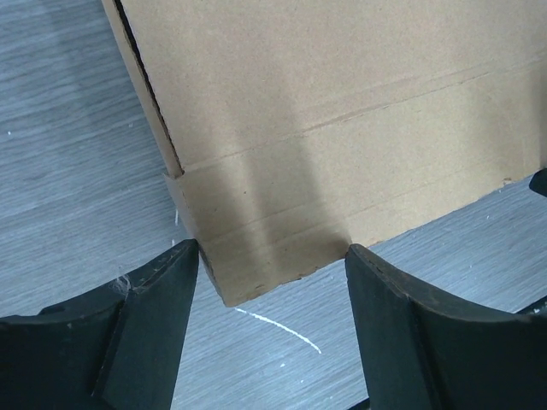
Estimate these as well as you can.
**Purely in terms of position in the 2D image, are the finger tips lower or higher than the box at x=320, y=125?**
lower

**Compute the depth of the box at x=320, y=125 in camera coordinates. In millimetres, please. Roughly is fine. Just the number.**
139

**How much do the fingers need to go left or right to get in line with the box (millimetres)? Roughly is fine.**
right by 21

